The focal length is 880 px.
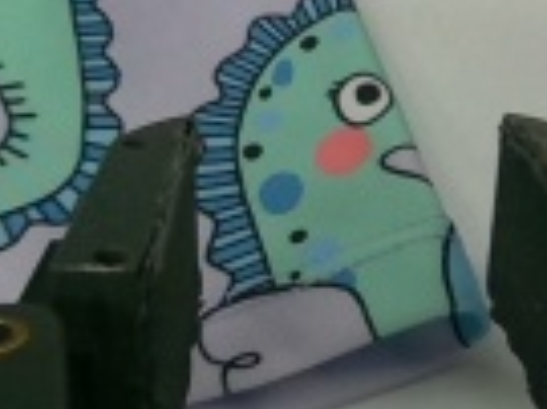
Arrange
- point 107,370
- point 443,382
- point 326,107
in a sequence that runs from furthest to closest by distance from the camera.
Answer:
1. point 326,107
2. point 443,382
3. point 107,370

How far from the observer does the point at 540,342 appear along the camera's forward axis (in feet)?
0.288

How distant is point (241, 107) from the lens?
0.144 metres

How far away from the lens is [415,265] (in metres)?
0.127

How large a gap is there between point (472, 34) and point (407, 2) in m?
0.013

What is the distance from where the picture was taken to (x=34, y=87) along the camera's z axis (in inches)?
5.84

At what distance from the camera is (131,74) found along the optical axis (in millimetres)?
150

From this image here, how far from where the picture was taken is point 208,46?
5.91 inches

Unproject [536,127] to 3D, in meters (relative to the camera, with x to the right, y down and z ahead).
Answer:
(0.028, -0.008, 0.093)

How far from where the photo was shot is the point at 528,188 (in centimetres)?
8.8

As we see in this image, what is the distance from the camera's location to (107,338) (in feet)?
0.243

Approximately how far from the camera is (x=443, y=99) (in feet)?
0.460

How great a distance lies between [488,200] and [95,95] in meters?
0.067

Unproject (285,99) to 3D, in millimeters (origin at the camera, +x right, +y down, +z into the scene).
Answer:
(2, -17, 143)

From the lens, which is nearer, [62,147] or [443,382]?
[443,382]

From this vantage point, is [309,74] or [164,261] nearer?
[164,261]

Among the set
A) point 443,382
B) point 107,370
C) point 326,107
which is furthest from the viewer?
point 326,107

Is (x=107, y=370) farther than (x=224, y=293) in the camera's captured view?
No

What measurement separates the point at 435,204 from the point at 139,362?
0.220 feet

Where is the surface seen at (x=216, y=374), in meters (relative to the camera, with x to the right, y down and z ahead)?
(-0.008, 0.024, 0.126)

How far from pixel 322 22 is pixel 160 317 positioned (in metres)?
0.083

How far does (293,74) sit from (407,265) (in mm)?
38
